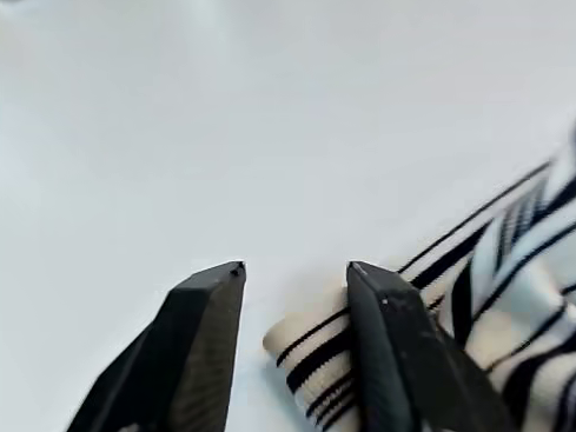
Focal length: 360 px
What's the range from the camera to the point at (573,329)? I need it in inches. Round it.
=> 3 in
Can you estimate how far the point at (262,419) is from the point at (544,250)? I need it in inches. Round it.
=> 3 in
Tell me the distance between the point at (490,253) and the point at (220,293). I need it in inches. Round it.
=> 3 in
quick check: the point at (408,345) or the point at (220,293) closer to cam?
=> the point at (408,345)
